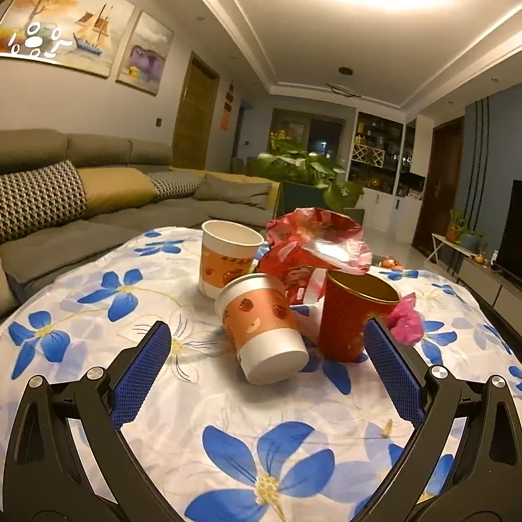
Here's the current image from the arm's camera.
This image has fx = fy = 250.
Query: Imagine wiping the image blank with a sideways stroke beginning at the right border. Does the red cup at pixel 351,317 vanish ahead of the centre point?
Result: yes
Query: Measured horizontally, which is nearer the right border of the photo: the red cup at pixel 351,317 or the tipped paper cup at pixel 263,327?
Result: the red cup
